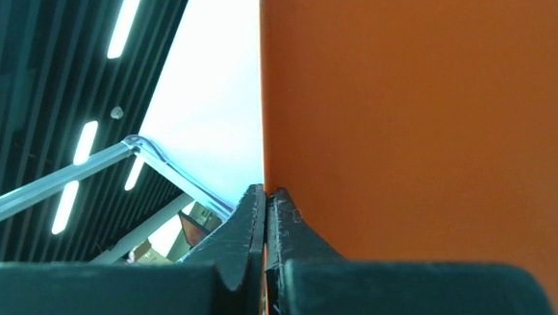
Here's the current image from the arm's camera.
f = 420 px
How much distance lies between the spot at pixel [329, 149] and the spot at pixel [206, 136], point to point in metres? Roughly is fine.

Roughly 0.87 m

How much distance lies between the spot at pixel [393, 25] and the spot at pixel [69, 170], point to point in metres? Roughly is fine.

Roughly 0.82 m

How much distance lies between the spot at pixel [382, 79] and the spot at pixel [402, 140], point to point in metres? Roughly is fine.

Roughly 0.02 m

